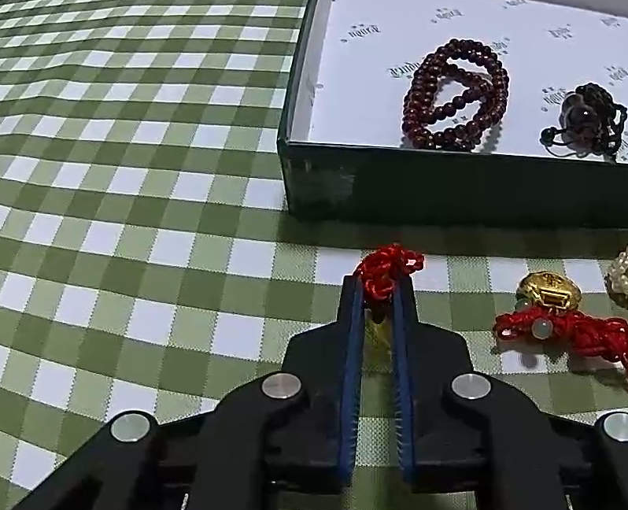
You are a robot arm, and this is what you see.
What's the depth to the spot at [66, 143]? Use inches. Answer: 7.8 in.
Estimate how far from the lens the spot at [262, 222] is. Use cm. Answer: 17.1 cm.
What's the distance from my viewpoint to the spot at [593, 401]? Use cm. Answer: 12.6 cm.
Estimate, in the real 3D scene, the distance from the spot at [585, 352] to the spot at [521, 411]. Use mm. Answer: 77 mm.
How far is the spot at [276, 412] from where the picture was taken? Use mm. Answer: 74 mm.
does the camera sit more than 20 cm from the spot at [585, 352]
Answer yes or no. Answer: No.
